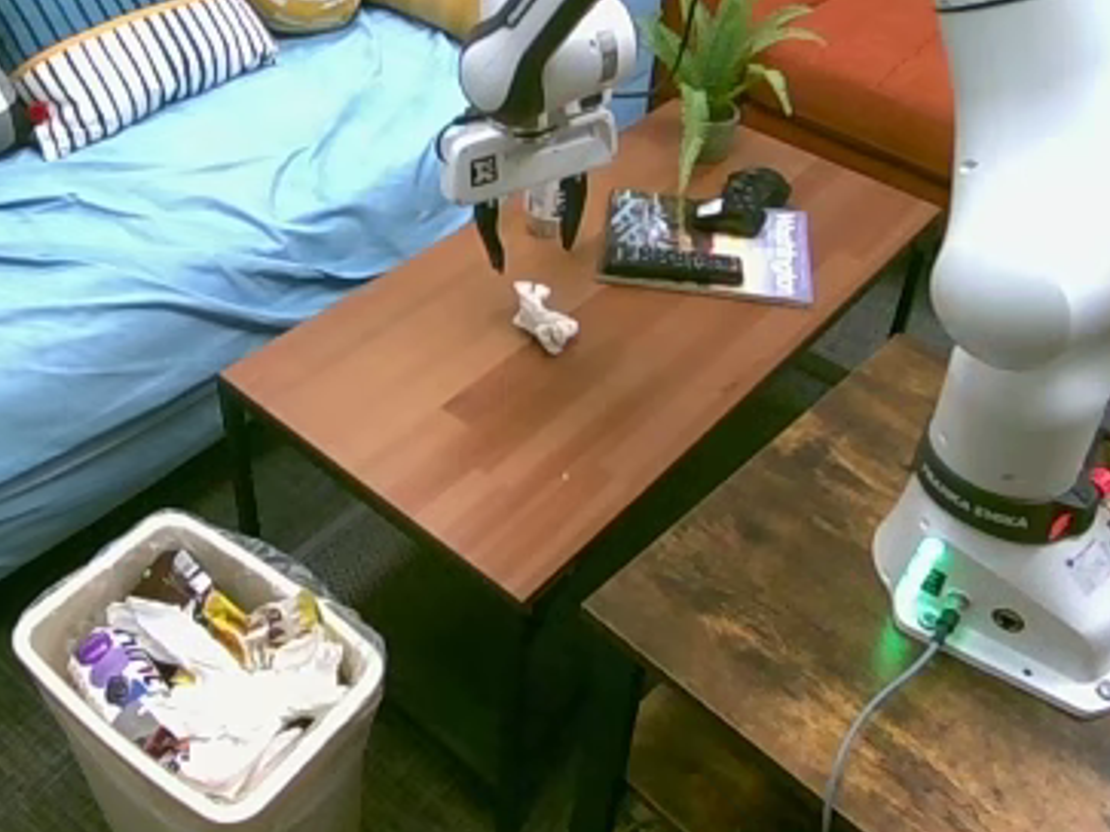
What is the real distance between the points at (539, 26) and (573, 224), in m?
0.367
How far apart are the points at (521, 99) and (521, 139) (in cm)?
17.8
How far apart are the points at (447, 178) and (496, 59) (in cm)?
21.2
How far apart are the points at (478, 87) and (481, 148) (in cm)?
15.8
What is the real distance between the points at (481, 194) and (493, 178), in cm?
2.0
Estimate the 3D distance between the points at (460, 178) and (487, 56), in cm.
20.0
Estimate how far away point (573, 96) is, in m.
1.124
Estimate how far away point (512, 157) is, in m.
1.270
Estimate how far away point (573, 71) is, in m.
1.104
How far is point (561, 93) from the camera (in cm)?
110.7
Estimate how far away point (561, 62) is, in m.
1.094
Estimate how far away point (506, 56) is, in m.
1.066
